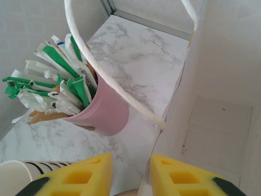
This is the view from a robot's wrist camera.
real distance point (138, 165) to the pink cup @ (102, 112): 0.150 m
true distance point (230, 98) to point (45, 171): 0.354 m
viewer distance to the pink cup @ (102, 112): 0.293 m
sensor-to-point (230, 98) distance: 0.334 m
camera proximity point (96, 12) vs point (68, 119): point (68, 119)
closer one (point (102, 19), point (138, 165)): point (138, 165)
line length point (68, 119) to point (96, 12): 0.486 m
